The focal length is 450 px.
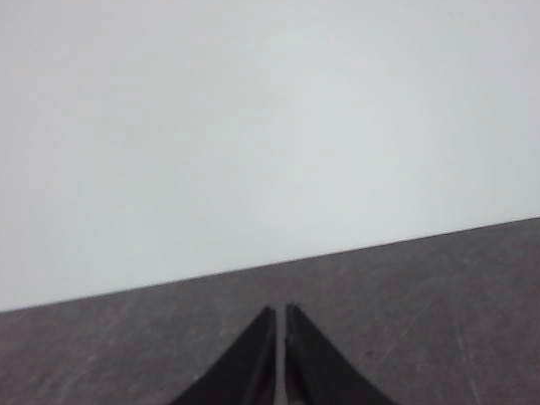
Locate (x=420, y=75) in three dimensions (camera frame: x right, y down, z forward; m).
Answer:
(0.224, -0.188, 0.676)

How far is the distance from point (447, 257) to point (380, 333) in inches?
8.62

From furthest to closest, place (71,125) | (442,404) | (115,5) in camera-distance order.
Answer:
(71,125) → (115,5) → (442,404)

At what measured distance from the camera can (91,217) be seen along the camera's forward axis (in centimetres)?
74.1

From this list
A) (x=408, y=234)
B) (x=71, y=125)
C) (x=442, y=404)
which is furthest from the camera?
(x=408, y=234)

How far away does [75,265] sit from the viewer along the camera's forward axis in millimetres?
766

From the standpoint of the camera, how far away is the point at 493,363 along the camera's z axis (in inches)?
16.92

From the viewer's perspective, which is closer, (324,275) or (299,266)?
(324,275)

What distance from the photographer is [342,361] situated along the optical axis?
0.09 metres

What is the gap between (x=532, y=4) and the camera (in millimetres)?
648

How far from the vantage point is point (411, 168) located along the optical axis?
716 mm

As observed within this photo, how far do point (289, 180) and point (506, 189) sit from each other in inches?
13.72

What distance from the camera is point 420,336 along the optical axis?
49.3 cm

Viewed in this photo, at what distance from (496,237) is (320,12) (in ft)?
1.42

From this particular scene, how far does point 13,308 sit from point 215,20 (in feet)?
1.90

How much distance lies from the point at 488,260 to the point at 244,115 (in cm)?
41.0

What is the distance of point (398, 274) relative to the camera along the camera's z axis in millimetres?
643

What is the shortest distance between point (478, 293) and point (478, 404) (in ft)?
0.65

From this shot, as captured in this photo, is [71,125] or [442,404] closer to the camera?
[442,404]

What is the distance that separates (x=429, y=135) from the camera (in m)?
0.70

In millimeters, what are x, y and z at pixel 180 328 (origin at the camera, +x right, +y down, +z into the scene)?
(-120, 169, 612)

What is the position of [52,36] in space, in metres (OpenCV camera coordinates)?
(-0.309, -0.236, 0.662)

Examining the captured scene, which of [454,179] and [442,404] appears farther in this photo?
[454,179]
